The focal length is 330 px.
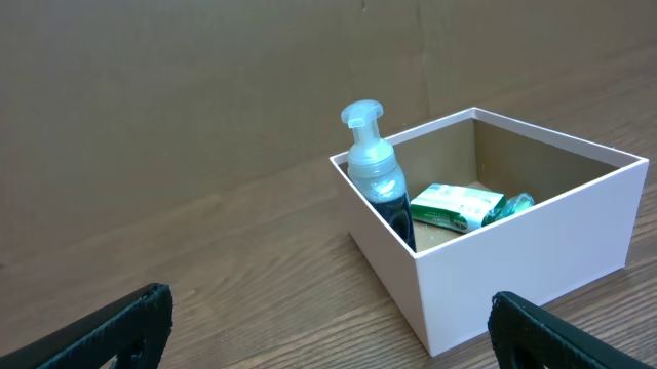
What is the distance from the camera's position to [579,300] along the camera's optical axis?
0.855ft

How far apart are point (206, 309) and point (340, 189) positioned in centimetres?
19.1

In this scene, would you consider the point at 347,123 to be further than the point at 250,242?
No

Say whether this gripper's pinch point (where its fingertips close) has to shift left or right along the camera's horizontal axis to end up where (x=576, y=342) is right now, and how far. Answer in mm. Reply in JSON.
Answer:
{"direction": "right", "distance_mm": 49}

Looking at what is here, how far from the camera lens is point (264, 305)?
33.8 centimetres

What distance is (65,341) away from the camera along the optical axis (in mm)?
61

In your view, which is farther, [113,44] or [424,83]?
[424,83]

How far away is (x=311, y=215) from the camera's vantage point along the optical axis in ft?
1.52

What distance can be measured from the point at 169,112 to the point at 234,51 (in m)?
0.14

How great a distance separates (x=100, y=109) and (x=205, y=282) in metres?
0.33

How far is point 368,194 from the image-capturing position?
0.29 meters

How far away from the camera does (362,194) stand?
29.1 cm

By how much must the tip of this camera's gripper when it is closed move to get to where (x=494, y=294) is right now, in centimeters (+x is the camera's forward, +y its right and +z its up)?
(14.1, 11.8, -4.4)

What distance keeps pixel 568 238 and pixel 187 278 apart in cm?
39.4

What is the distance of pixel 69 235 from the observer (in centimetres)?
57.1

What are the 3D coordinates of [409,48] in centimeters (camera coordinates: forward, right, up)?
(59.5, 14.1, 24.6)

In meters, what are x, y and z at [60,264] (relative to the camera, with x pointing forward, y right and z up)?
(0.517, -0.424, -0.124)

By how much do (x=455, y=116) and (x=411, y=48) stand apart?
0.27 metres

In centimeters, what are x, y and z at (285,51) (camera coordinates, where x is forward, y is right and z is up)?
(53.8, -7.2, 21.7)

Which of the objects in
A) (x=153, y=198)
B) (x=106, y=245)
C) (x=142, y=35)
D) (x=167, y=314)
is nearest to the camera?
(x=167, y=314)

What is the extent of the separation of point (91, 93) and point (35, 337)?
331 millimetres

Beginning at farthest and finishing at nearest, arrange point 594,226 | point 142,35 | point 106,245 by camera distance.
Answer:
1. point 106,245
2. point 142,35
3. point 594,226

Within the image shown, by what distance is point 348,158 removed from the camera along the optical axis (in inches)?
11.58

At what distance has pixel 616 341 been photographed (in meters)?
0.23

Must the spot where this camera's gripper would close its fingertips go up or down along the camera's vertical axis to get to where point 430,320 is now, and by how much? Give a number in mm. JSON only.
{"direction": "down", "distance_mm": 58}

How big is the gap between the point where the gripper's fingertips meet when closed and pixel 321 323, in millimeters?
227

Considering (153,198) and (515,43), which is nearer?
(153,198)
